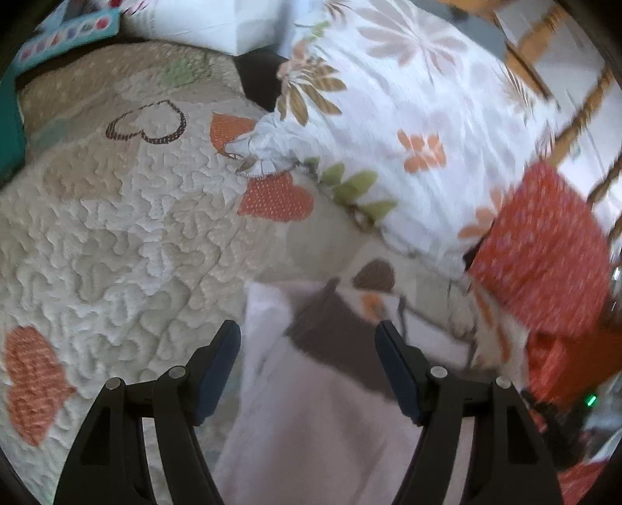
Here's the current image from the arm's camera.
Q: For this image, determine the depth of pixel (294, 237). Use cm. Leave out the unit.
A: 25.0
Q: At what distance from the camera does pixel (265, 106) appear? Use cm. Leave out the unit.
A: 36.7
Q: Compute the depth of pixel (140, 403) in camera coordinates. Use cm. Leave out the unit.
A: 5.6
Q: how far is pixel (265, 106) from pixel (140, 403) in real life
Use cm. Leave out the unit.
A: 45.4
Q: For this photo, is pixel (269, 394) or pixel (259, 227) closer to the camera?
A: pixel (269, 394)
